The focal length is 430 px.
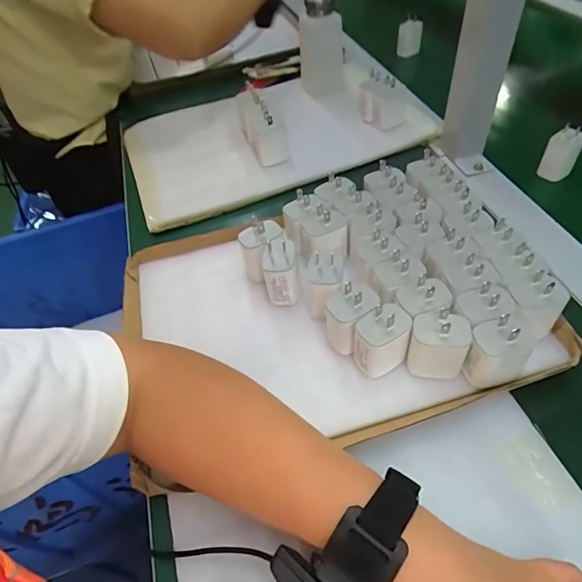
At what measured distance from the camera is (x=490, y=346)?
0.303m

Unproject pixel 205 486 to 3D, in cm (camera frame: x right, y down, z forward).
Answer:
(-5.4, 12.4, 27.2)

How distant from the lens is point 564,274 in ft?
1.843

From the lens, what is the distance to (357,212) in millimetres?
411

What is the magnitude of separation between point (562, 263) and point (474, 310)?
32.2cm

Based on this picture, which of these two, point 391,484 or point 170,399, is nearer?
point 391,484

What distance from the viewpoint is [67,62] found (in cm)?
62.7

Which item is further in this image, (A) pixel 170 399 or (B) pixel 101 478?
(B) pixel 101 478

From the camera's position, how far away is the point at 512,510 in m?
0.294

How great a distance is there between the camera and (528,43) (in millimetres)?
1288

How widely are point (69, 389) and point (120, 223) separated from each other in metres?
0.486

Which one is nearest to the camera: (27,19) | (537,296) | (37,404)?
(37,404)

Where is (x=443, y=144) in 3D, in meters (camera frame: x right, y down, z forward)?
(0.197, -0.190, 0.556)

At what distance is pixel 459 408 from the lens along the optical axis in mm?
328

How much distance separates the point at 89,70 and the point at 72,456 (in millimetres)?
611

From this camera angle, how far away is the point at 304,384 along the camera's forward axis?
35.0 centimetres

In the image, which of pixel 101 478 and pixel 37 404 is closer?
pixel 37 404

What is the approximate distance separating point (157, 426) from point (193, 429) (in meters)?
0.025

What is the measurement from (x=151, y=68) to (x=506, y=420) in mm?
667

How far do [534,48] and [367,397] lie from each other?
1433 millimetres

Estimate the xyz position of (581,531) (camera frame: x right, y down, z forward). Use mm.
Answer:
(187, 156, 278)

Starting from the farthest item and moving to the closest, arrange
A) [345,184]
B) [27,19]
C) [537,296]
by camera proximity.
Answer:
[27,19]
[345,184]
[537,296]

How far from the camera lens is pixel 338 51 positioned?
67.7 centimetres
